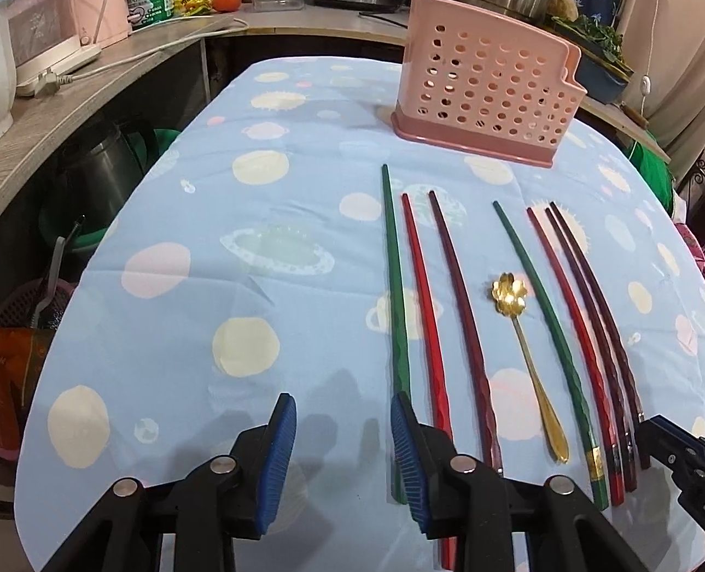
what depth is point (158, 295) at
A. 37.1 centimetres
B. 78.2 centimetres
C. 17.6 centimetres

C

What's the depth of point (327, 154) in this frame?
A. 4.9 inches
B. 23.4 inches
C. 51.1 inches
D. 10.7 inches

D

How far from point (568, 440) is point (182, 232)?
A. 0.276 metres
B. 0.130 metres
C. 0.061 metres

A

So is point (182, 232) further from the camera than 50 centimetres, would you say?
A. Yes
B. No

B

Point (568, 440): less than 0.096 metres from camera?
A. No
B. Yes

A

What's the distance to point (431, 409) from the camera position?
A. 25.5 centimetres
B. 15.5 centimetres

B

